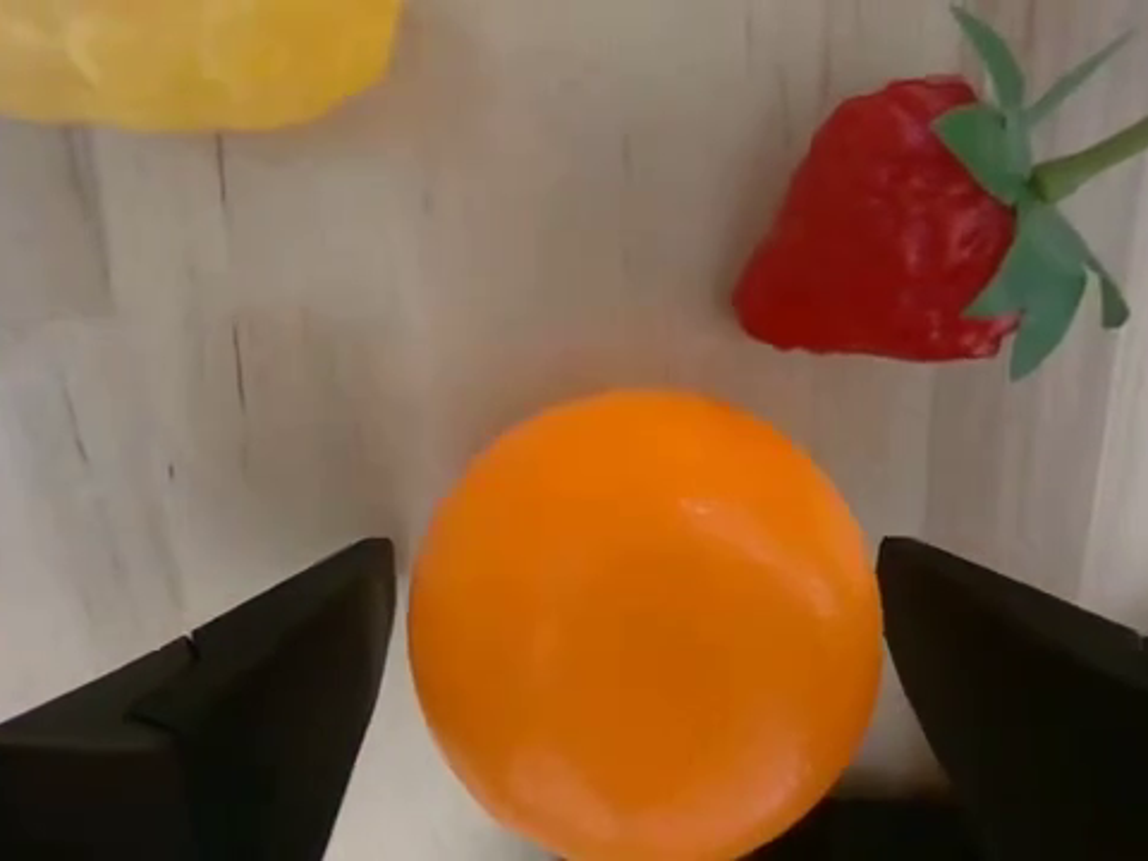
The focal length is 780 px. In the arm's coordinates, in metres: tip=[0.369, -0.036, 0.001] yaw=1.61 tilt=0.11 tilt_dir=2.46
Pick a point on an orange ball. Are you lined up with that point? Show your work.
Orange ball: pixel (639, 627)
Where the gripper would land: (650, 566)
Offset right in the image ~ -0.006 m
Offset up in the image ~ 0.004 m
Image right, in the arm's axes = (cos(yaw), sin(yaw)) = (cos(1.61), sin(1.61)) = (-0.039, 0.999)
Image up, in the arm's axes = (-sin(yaw), cos(yaw)) = (-0.999, -0.039)
Move = offset right * image right + offset up * image up = -0.006 * (-0.039, 0.999) + 0.004 * (-0.999, -0.039) = (-0.004, -0.006) m
Goal = tip + move = (0.369, -0.036) + (-0.004, -0.006) = (0.365, -0.042) m
Length of the move = sqrt((-0.004)**2 + (-0.006)**2) = 0.007 m
Lined up (within 0.02 m)? 0.007 < 0.02, so yes
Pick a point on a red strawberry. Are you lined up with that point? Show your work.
Red strawberry: pixel (905, 228)
Where the gripper would land: (650, 566)
Offset right in the image ~ 0.024 m
Offset up in the image ~ 0.046 m
Image right, in the arm's axes = (cos(yaw), sin(yaw)) = (cos(1.61), sin(1.61)) = (-0.039, 0.999)
Image up, in the arm's axes = (-sin(yaw), cos(yaw)) = (-0.999, -0.039)
Move = offset right * image right + offset up * image up = 0.024 * (-0.039, 0.999) + 0.046 * (-0.999, -0.039) = (-0.047, 0.022) m
Goal = tip + move = (0.369, -0.036) + (-0.047, 0.022) = (0.322, -0.014) m
Length of the move = sqrt((-0.047)**2 + 0.022**2) = 0.052 m
Lined up (within 0.02 m)? 0.052 >= 0.02, so no
